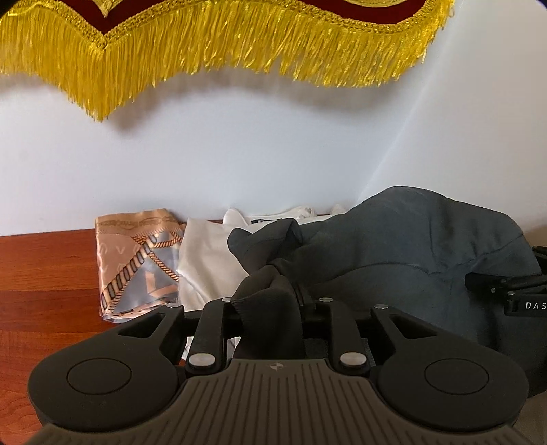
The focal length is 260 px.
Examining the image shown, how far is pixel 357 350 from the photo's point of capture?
6.5 cm

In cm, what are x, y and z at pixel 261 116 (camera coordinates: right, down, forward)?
(-2.1, -13.7, 30.4)

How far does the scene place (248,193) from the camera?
1.291 feet

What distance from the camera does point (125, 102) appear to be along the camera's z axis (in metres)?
0.21

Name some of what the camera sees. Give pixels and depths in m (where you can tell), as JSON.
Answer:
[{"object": "white folded cloth", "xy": [208, 263]}, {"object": "dark grey-green knit garment", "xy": [410, 246]}, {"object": "white wall", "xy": [239, 154], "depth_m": 0.336}, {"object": "reddish-brown wooden table", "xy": [44, 274]}]

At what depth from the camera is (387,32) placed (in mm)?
239

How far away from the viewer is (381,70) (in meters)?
0.29

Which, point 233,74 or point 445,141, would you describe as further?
point 445,141

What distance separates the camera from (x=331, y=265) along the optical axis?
18.7 centimetres

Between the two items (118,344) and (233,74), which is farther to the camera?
(233,74)

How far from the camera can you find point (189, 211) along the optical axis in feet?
1.23

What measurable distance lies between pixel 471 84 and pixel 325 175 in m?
0.33

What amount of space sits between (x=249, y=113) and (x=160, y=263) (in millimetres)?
208

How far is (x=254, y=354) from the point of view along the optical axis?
9.8 cm

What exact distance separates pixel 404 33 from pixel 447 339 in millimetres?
365

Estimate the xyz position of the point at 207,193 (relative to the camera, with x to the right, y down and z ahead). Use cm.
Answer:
(-10.2, -4.7, 36.3)

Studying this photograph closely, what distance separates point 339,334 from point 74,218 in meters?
0.39

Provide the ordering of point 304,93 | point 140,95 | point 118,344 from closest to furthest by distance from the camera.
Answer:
1. point 118,344
2. point 140,95
3. point 304,93
